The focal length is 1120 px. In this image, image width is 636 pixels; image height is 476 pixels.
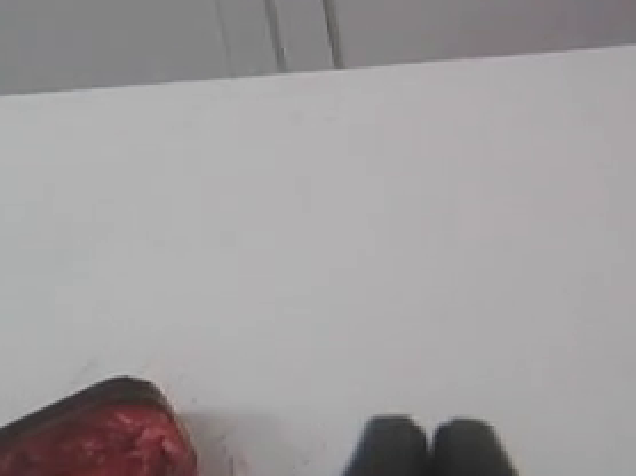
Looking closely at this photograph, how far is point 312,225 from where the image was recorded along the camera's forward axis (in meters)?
0.632

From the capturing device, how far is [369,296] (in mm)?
572

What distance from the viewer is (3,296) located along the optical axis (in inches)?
24.93

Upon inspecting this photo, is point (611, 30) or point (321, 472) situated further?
point (611, 30)

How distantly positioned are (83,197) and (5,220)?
0.152 feet

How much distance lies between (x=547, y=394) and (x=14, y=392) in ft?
0.847

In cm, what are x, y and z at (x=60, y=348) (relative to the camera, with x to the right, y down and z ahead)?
(-12.9, 5.6, 58.7)

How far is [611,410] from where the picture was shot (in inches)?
18.80

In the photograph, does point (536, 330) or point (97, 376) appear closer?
point (536, 330)

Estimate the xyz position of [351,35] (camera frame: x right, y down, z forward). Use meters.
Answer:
(0.027, -0.164, 0.907)

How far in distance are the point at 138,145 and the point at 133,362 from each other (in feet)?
0.703

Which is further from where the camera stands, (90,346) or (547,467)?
(90,346)

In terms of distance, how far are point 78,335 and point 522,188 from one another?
0.250 meters

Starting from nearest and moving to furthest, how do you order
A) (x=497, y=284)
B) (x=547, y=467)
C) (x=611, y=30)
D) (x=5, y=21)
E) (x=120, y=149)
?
(x=547, y=467), (x=497, y=284), (x=120, y=149), (x=611, y=30), (x=5, y=21)

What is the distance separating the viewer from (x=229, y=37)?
3.035ft

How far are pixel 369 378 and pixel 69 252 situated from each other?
0.218 m

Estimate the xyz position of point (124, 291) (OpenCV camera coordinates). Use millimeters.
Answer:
(-102, 28, 616)

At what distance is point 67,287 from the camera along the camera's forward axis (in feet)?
2.067

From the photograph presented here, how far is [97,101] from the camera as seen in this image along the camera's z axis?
2.638 ft

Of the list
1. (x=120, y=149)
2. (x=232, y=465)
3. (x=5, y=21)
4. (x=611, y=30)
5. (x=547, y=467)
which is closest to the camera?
(x=547, y=467)

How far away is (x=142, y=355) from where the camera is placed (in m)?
0.569

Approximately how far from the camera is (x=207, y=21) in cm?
91.9

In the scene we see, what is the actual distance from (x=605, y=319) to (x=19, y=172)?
40.0 cm
